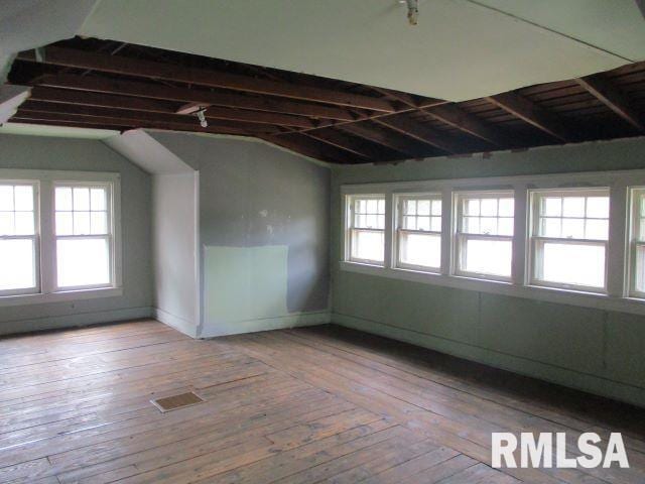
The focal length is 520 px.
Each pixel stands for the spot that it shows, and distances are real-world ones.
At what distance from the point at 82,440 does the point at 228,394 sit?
4.34 feet

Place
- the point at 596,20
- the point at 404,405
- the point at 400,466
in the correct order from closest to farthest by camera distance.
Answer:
the point at 596,20
the point at 400,466
the point at 404,405

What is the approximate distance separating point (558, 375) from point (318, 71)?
3877 millimetres

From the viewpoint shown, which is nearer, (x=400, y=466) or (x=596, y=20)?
(x=596, y=20)

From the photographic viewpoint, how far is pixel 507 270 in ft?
18.6

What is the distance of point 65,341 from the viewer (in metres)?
6.50

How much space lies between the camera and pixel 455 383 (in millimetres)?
5148

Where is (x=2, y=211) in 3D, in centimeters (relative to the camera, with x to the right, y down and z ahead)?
(-418, -40, 679)

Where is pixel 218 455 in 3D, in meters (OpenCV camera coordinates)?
(-0.73, 1.50, 3.66)

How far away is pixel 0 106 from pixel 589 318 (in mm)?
5481

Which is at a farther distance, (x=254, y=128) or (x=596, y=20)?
(x=254, y=128)

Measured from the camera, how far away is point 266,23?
2.35 metres

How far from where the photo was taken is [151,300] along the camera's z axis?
7926 mm

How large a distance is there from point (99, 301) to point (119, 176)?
183cm

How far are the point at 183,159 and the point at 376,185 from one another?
2.53m

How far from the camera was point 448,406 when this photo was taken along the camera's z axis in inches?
179

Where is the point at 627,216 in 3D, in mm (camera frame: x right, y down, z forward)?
(2725, -230, 4645)

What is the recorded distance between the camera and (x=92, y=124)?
242 inches

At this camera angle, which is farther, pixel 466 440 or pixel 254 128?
pixel 254 128

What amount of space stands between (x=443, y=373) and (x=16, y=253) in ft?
18.6

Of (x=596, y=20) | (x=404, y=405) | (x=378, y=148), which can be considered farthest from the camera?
(x=378, y=148)

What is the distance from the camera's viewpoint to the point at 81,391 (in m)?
4.82

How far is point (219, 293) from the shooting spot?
22.4 ft
